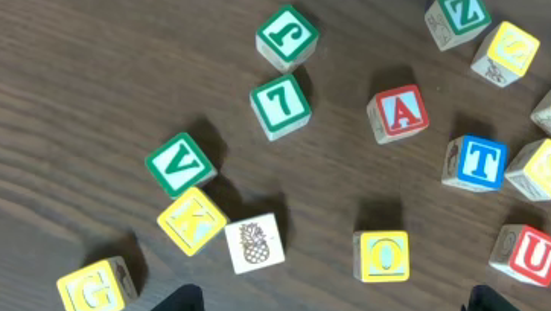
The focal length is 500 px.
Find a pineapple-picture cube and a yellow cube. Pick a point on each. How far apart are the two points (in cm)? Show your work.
Pineapple-picture cube: at (251, 235), depth ≈ 29.4 cm
Yellow cube: at (379, 244), depth ≈ 30.3 cm
Gap in the image plane ≈ 7.7 cm
Depth gap = 30.3 − 29.4 = 0.9 cm
Distance = √(gap in the image plane² + depth gap²) = √(7.7² + 0.9²) = 7.8 cm
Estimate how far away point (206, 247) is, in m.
0.319
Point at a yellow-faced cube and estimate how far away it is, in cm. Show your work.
Location: (194, 220)
Opposite edges: (173, 240), (210, 202)
Span in pixels = √((210 − 173)² + (240 − 202)²) = 53 px
Physical span ≈ 3.1 cm
Distance from the camera = focal length × physical span ÷ span in pixels = 500 × 3.1 ÷ 53 = 29.2 cm
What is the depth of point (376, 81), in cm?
35.2
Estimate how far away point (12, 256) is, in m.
0.304
